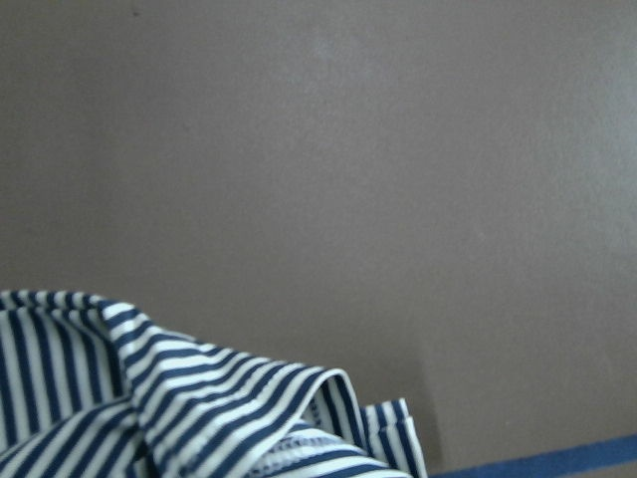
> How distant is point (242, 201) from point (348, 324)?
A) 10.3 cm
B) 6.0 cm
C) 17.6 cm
B) 6.0 cm
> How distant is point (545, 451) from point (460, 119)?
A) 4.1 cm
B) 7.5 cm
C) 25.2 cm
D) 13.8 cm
D) 13.8 cm
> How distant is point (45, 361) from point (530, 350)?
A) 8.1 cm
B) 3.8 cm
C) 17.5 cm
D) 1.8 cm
C) 17.5 cm
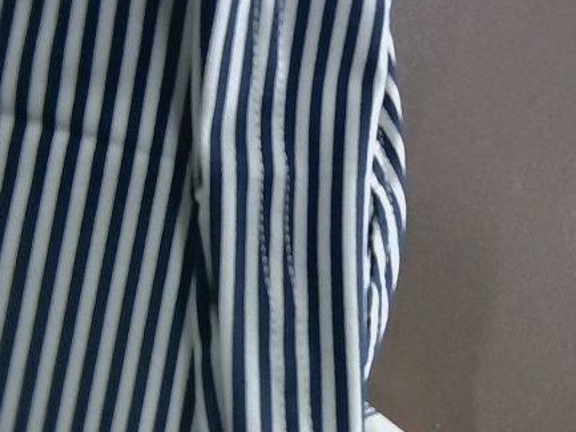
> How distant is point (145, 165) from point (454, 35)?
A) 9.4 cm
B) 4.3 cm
A) 9.4 cm
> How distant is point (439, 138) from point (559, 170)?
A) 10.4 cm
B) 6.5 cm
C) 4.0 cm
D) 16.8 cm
C) 4.0 cm
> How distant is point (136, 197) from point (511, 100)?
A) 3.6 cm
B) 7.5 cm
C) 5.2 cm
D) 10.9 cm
D) 10.9 cm
